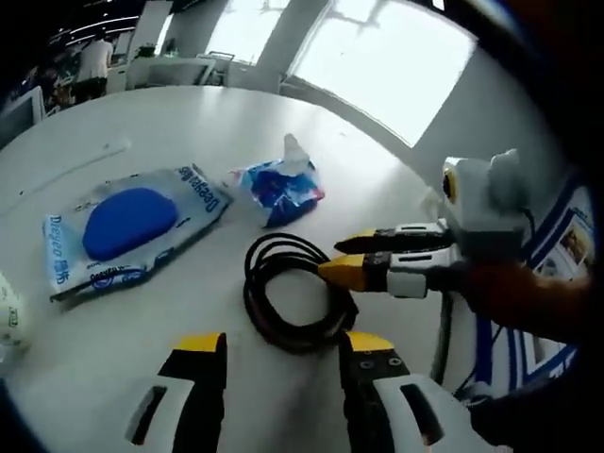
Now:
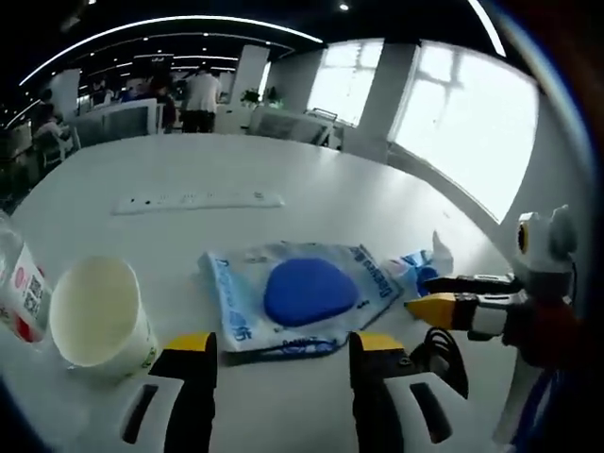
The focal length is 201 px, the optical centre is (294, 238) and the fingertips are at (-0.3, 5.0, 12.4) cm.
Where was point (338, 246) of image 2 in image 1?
[164, 171]
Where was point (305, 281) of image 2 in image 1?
[122, 213]
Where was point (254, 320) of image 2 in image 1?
[74, 262]
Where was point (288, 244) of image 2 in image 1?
[110, 183]
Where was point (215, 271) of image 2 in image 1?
[47, 228]
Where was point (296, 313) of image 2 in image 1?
[110, 246]
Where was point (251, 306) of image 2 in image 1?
[73, 250]
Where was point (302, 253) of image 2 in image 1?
[123, 187]
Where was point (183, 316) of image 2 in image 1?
[37, 280]
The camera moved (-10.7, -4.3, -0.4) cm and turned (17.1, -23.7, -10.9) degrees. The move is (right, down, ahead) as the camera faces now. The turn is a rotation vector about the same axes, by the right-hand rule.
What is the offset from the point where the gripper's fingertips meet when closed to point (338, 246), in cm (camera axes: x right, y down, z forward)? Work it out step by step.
In image 1: (164, 171)
Lens distortion: too large to triangulate
Depth by eye ≈ 25.6 cm
Right of the camera ≈ 5.8 cm
Down from the camera ≈ 1.1 cm
Offset = (right, down, depth) - fingertips = (5.8, 1.1, 25.6) - (-0.3, 5.0, 12.4) = (6.1, -3.9, 13.2) cm
Would closing now pinch that exact spot? no
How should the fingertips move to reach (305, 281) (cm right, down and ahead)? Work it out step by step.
In image 1: (122, 213)
Lens distortion: too large to triangulate
Depth by eye ≈ 20.3 cm
Right of the camera = (x - centre x) * depth / focal length = (305 - 294) * 20.3 / 201 = 1.1 cm
Down from the camera = (y - centre y) * depth / focal length = (281 - 238) * 20.3 / 201 = 4.3 cm
Offset = (right, down, depth) - fingertips = (1.1, 4.3, 20.3) - (-0.3, 5.0, 12.4) = (1.4, -0.7, 7.9) cm
Would closing now pinch that exact spot? no
